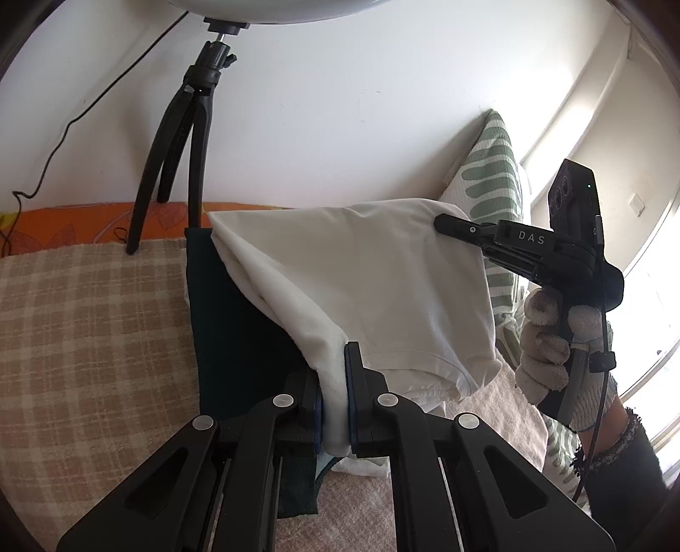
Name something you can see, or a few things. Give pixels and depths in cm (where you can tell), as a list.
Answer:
- dark green cloth (238, 340): 14.7 cm
- white cotton garment (366, 272): 18.5 cm
- beige checked blanket (85, 331)
- green-and-white patterned pillow (493, 170): 48.7 cm
- black tripod (199, 148): 18.3 cm

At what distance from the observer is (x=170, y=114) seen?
0.149 meters

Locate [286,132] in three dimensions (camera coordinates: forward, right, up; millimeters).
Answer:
(303, -65, 198)

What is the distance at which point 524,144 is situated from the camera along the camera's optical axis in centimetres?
68.0

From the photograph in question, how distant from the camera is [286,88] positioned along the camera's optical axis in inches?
9.77

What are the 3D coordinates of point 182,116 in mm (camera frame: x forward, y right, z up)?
(160, -129, 139)

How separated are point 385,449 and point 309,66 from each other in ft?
1.165

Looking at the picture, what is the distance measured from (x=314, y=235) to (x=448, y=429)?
144 millimetres

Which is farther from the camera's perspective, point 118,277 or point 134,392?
point 118,277

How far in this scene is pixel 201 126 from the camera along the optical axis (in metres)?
0.171

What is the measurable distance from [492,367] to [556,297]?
8.4cm

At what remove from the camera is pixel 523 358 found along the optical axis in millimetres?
172

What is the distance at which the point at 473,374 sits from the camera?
0.625ft

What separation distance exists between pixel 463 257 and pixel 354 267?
0.105m

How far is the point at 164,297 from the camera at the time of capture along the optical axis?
0.188 metres

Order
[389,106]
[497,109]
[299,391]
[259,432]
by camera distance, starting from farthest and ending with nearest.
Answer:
1. [497,109]
2. [389,106]
3. [299,391]
4. [259,432]

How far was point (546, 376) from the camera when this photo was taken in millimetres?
146

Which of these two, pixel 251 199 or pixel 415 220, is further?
pixel 251 199
